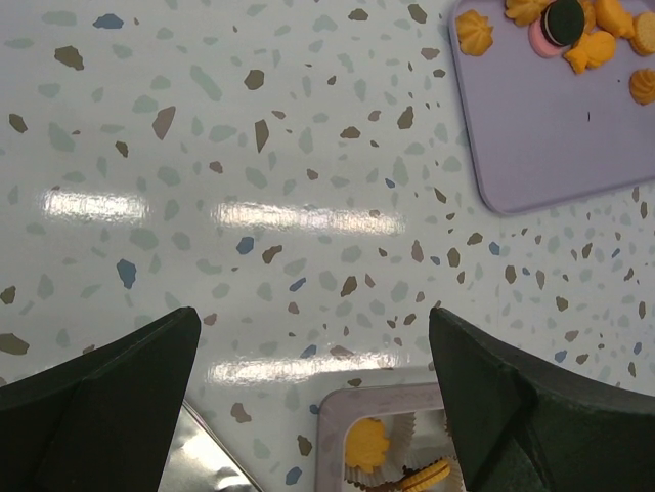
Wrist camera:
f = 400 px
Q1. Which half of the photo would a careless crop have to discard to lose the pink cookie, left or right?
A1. right

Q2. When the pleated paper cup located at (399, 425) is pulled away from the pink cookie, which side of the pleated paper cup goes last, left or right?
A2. right

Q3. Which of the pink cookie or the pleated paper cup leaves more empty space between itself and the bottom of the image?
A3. the pink cookie

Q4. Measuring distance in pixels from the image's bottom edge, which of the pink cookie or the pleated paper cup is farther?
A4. the pink cookie

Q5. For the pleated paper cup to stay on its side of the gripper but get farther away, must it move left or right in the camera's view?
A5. right

